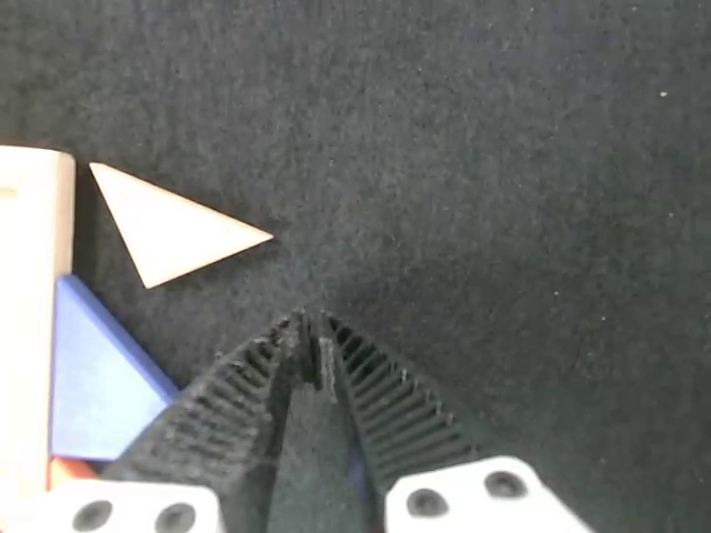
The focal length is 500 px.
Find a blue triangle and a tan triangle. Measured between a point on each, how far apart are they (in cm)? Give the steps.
Blue triangle: pixel (109, 391), depth ~ 13.3 cm
Tan triangle: pixel (173, 235), depth ~ 13.2 cm
Offset in the image plane ~ 4.4 cm
Depth offset = 13.3 - 13.2 = 0.1 cm
Total distance = sqrt(offset in the image plane**2 + depth offset**2) = sqrt(4.4**2 + 0.1**2) = 4.4 cm
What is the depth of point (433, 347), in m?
0.139
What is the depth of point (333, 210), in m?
0.137
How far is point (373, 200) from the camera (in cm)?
13.7
